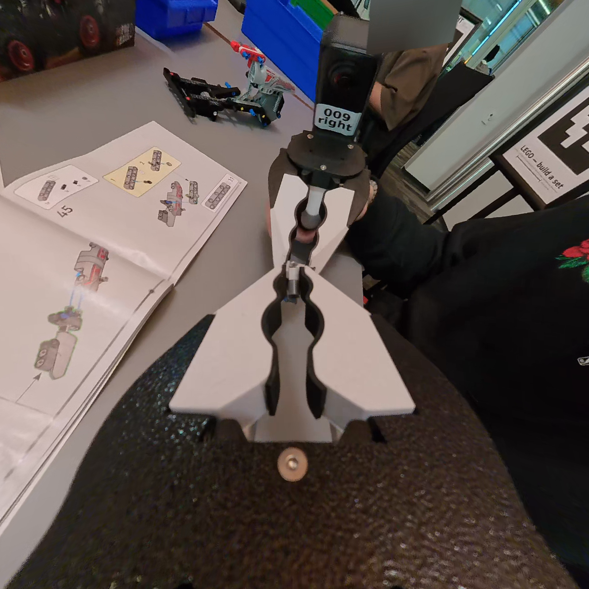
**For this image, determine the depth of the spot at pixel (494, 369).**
9.9 inches

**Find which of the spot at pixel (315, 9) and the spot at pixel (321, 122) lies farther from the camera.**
the spot at pixel (315, 9)

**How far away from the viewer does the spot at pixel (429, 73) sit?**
35.5 inches

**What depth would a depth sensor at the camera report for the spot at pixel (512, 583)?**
1.4 inches

